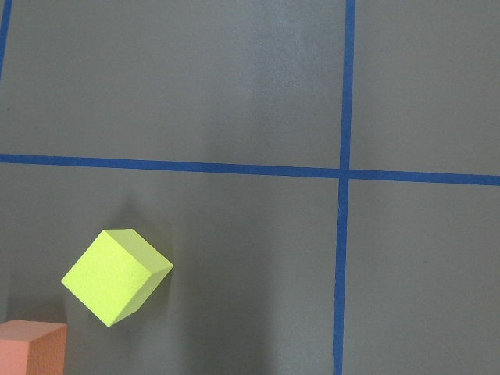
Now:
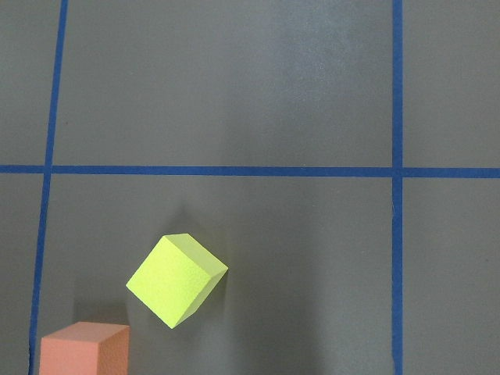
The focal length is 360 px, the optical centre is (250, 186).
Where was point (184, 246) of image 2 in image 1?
[126, 241]
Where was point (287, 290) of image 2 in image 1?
[233, 288]
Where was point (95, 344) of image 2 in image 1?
[26, 343]
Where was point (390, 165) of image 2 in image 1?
[337, 166]
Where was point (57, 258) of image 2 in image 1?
out of view
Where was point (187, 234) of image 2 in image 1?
[131, 229]
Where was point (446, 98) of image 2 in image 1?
[393, 104]
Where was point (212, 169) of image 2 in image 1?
[161, 164]
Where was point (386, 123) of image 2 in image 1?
[335, 125]
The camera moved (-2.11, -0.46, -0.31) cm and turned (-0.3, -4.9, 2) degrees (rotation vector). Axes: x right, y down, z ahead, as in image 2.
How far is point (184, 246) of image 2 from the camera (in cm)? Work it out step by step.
Same point in image 1: (126, 241)
Lens distortion: small
With the camera's turn undone = (126, 241) rotated by (0.3, 4.9, -2) degrees = (162, 241)
Disparity in x = 162 - 184 = -22 px
Pixels from centre = 162 - 250 = -88 px
Depth = (focal length * move right - pixels from centre * move ahead) / disparity = (360 * (-2.11) - (-88) * (-0.31)) / (-22) = (-759.6 - 27.28) / (-22) = -786.88 / (-22) = 35.8 cm
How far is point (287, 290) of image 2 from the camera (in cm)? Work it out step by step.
Same point in image 1: (233, 288)
Lens distortion: small
With the camera's turn undone = (233, 288) rotated by (0.3, 4.9, -2) degrees = (267, 286)
Disparity in x = 267 - 287 = -20 px
Pixels from centre = 267 - 250 = 17 px
Depth = (focal length * move right - pixels from centre * move ahead) / disparity = (360 * (-2.11) - 17 * (-0.31)) / (-20) = (-759.6 - (-5.27)) / (-20) = -754.33 / (-20) = 37.7 cm
